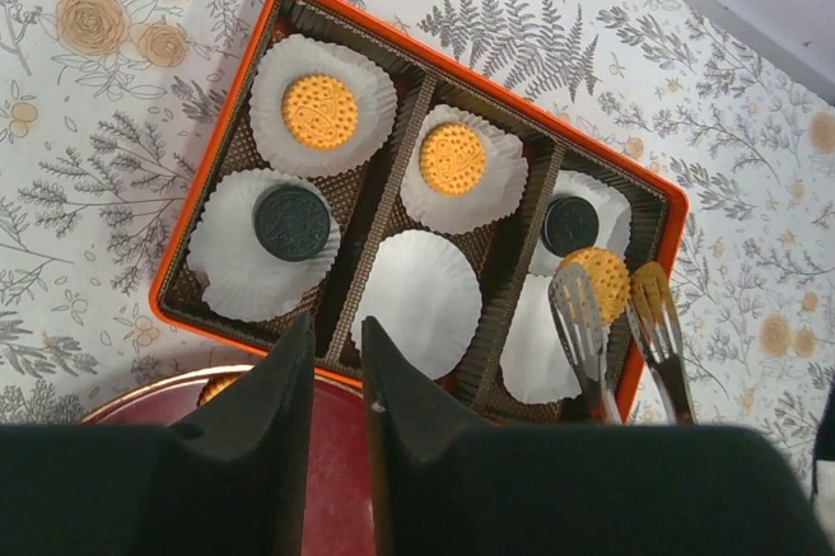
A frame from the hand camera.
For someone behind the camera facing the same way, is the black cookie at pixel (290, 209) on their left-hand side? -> yes
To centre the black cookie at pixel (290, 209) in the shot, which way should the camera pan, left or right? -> left
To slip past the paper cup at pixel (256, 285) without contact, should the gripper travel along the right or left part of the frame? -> right
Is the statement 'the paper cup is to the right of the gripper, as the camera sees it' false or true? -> false
